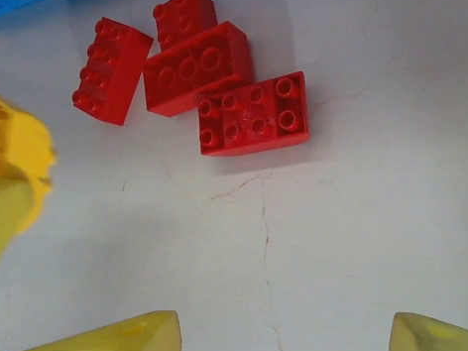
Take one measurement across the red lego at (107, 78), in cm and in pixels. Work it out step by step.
Real size ≈ 6.2 cm
Endpoints: (94, 117), (126, 25)
Size in pixels = √((126 − 94)² + (117 − 25)²) = 97 px
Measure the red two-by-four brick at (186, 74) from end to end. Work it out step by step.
Real size ≈ 6.7 cm
Endpoints: (146, 93), (249, 47)
Size in pixels = √((249 − 146)² + (93 − 47)²) = 113 px
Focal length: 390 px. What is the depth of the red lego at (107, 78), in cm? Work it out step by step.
Depth = focal length × real size ÷ size in pixels = 390 × 6.2 ÷ 97 = 24.9 cm
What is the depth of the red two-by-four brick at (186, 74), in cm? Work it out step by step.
Depth = focal length × real size ÷ size in pixels = 390 × 6.7 ÷ 113 = 23.1 cm
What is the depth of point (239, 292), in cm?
21.9
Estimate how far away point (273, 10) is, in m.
0.218
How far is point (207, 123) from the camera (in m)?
0.212
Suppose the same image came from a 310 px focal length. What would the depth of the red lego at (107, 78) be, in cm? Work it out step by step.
Depth = focal length × real size ÷ size in pixels = 310 × 6.2 ÷ 97 = 19.8 cm
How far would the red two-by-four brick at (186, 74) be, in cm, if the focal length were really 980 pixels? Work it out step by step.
Depth = focal length × real size ÷ size in pixels = 980 × 6.7 ÷ 113 = 58.1 cm
